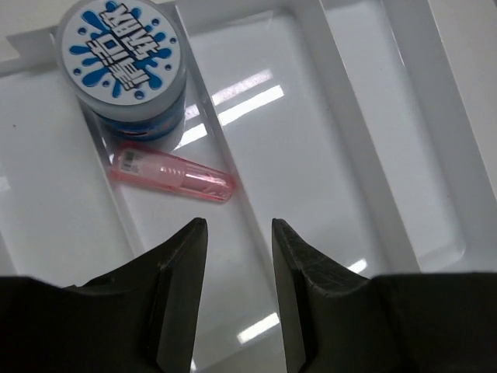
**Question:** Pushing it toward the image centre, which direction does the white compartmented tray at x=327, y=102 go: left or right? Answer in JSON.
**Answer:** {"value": "left"}

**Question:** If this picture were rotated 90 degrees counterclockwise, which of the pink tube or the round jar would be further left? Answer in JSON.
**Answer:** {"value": "the round jar"}

